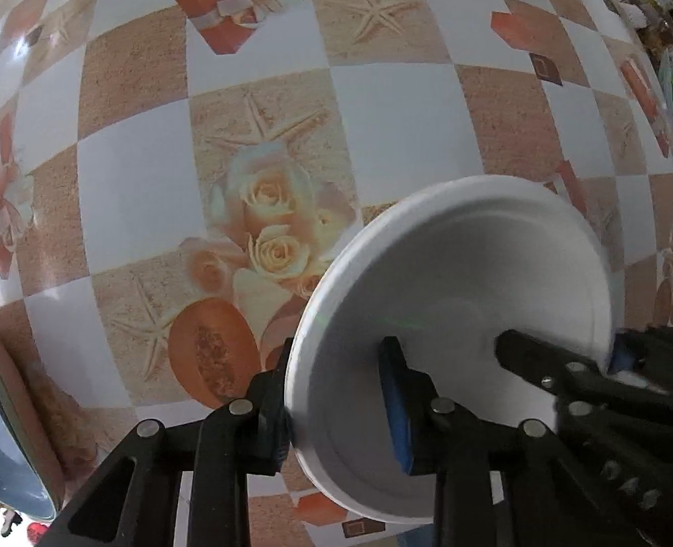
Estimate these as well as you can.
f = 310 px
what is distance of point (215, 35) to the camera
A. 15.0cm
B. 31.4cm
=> A. 15.0cm
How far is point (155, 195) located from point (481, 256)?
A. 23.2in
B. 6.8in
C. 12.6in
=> B. 6.8in
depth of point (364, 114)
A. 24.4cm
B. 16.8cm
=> B. 16.8cm
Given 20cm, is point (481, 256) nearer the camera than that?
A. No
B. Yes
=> B. Yes
